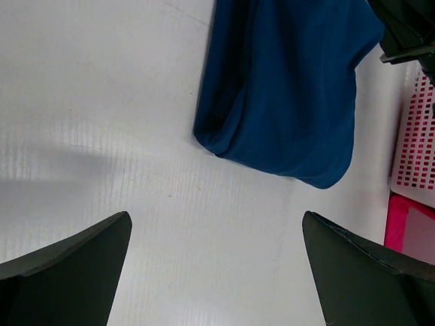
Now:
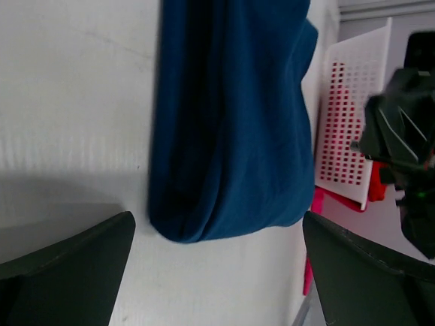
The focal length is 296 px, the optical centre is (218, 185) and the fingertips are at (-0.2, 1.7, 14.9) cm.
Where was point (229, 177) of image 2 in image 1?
[249, 108]
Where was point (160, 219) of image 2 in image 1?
[200, 133]
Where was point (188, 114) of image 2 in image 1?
[230, 67]
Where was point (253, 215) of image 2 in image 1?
[275, 151]
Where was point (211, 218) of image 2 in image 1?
[234, 136]
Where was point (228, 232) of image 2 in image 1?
[251, 158]
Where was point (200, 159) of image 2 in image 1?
[233, 96]
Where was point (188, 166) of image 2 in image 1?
[224, 101]
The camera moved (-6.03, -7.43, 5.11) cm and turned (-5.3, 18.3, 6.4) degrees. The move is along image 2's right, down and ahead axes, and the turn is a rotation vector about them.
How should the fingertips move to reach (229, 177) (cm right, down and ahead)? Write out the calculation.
Match in image 1: (249, 108)
Lens distortion: small
Without the rotation = (249, 108) rotated by (5.3, -18.3, -6.4) degrees = (142, 78)
Disparity in y = 78 - 177 = -99 px
Pixels from centre = 78 - 185 = -107 px
Depth = (focal length * move down - pixels from centre * move ahead) / disparity = (296 * (-7.43) - (-107) * 5.11) / (-99) = (-2199.28 - (-546.77)) / (-99) = -1652.51 / (-99) = 16.7 cm
Right of the camera = (x - centre x) * depth / focal length = (229 - 218) * 16.7 / 296 = 0.6 cm
Down from the camera = (y - centre y) * depth / focal length = (177 - 185) * 16.7 / 296 = -0.5 cm
Offset = (right, down, depth) - fingertips = (0.6, -0.5, 16.7) - (-0.2, 1.7, 14.9) = (0.8, -2.2, 1.8) cm
Would closing now pinch that exact spot? no
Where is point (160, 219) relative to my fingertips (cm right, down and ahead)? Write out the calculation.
Match in image 1: (200, 133)
Lens distortion: small
Without the rotation = (200, 133) rotated by (5.3, -18.3, -6.4) degrees = (90, 107)
Disparity in y = 107 - 219 = -112 px
Pixels from centre = 107 - 185 = -78 px
Depth = (focal length * move down - pixels from centre * move ahead) / disparity = (296 * (-7.43) - (-78) * 5.11) / (-112) = (-2199.28 - (-398.58)) / (-112) = -1800.7 / (-112) = 16.1 cm
Right of the camera = (x - centre x) * depth / focal length = (160 - 218) * 16.1 / 296 = -3.2 cm
Down from the camera = (y - centre y) * depth / focal length = (219 - 185) * 16.1 / 296 = 1.8 cm
Offset = (right, down, depth) - fingertips = (-3.2, 1.8, 16.1) - (-0.2, 1.7, 14.9) = (-3.0, 0.1, 1.2) cm
Would closing now pinch that exact spot? maybe
